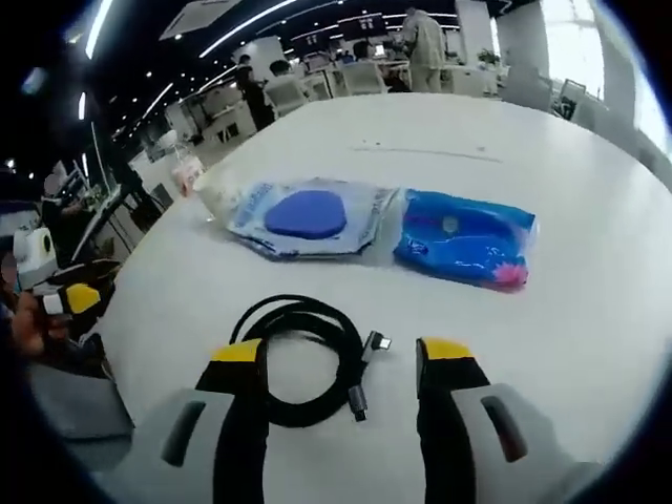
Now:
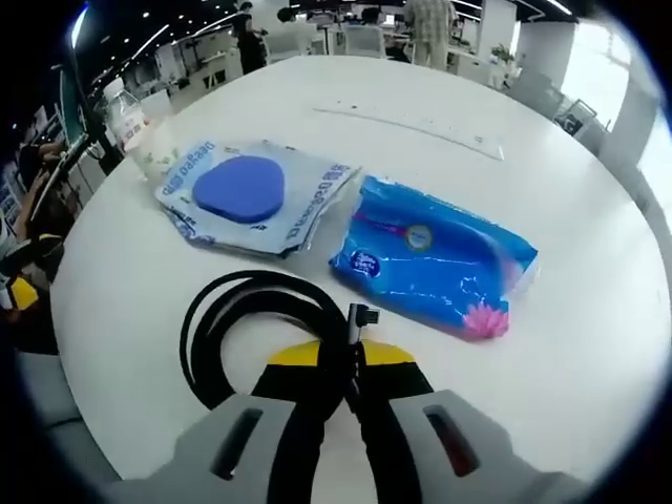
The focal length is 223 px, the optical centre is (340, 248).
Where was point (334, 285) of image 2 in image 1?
[398, 267]
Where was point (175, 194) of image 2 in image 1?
[248, 226]
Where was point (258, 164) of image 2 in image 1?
[319, 195]
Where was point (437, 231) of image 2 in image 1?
[462, 218]
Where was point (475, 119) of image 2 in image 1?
[478, 132]
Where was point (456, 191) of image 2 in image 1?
[472, 193]
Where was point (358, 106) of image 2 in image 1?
[381, 142]
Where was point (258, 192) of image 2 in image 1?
[326, 215]
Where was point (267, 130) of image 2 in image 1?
[313, 171]
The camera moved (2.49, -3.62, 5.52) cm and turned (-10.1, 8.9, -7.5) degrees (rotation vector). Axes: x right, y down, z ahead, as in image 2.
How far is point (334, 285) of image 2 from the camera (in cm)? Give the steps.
Same point in image 1: (398, 267)
Lens distortion: small
Corrected for the turn = (398, 267) rotated by (10.1, -8.9, 7.5) degrees = (362, 233)
Parallax in y = 233 - 285 = -52 px
Pixels from centre = 233 - 248 = -15 px
Depth = (focal length * move down - pixels from centre * move ahead) / parallax = (223 * (-3.62) - (-15) * 5.52) / (-52) = (-807.26 - (-82.8)) / (-52) = -724.46 / (-52) = 13.9 cm
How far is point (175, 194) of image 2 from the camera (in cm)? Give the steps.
Same point in image 1: (248, 226)
Lens distortion: too large to triangulate
Depth: about 18.8 cm
